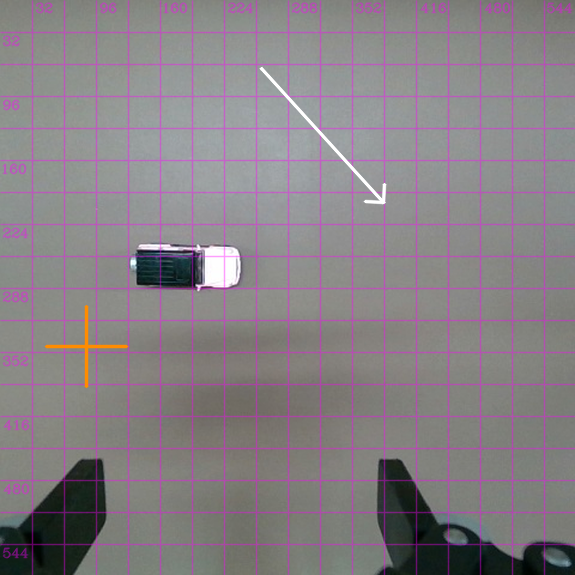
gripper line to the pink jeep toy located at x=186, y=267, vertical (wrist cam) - 58 millimetres up
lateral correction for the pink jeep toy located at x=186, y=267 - 92 millimetres to the left
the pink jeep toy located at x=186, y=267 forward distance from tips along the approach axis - 393 millimetres
